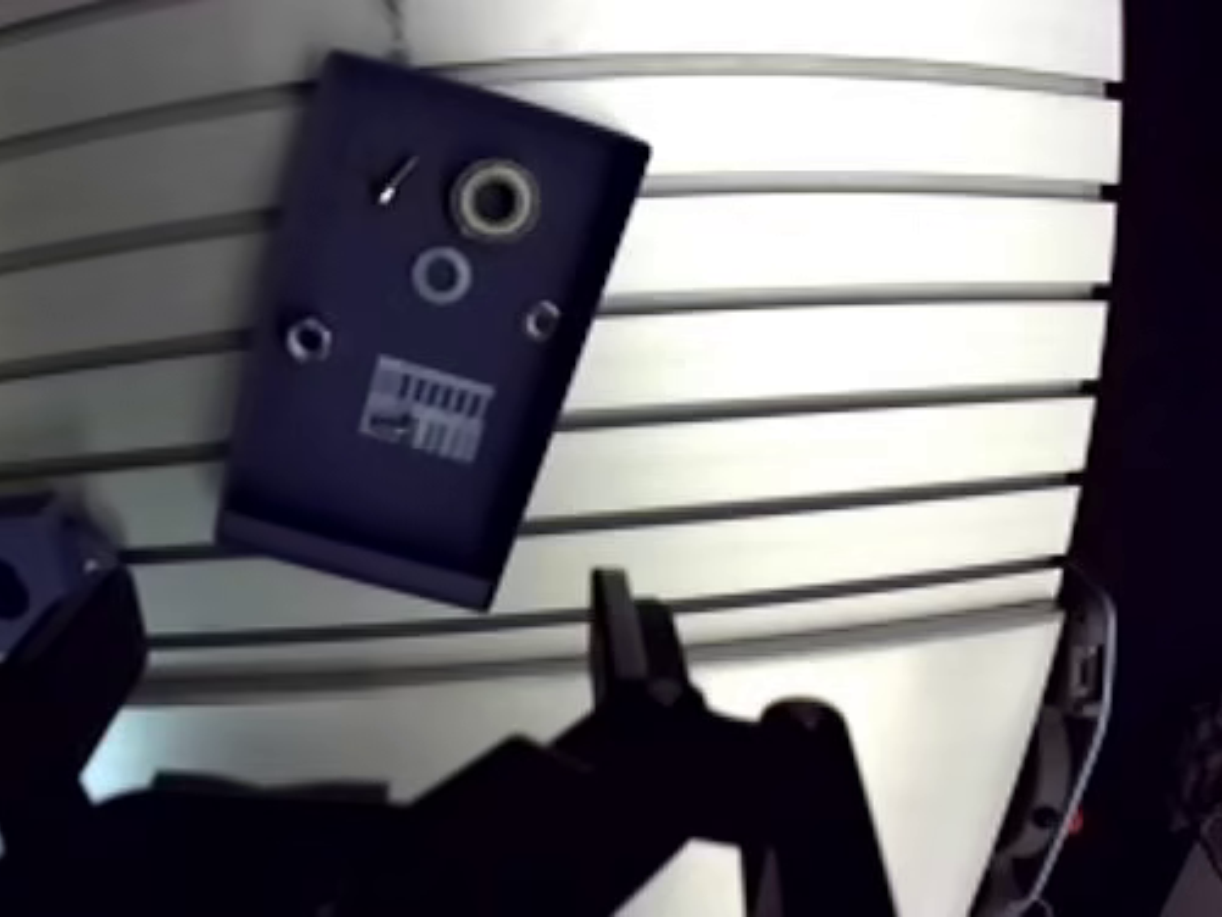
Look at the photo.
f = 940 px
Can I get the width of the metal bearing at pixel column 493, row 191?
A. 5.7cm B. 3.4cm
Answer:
B
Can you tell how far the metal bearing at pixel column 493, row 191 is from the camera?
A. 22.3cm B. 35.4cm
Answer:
B
